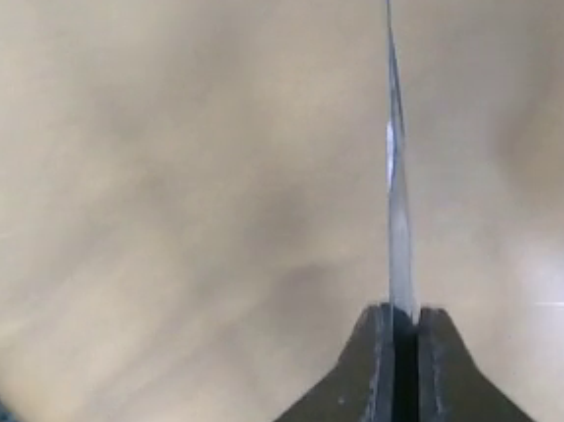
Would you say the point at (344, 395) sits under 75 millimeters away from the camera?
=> No.
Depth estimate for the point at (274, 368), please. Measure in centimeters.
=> Roughly 27.0 centimeters.
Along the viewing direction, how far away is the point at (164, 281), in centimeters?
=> Around 28.1 centimeters.
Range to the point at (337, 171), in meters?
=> It's about 0.241 meters away.
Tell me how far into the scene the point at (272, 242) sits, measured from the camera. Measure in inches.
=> The point at (272, 242) sits about 10.1 inches away.
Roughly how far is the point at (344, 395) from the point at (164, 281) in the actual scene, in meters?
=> Around 0.184 meters, point to point.
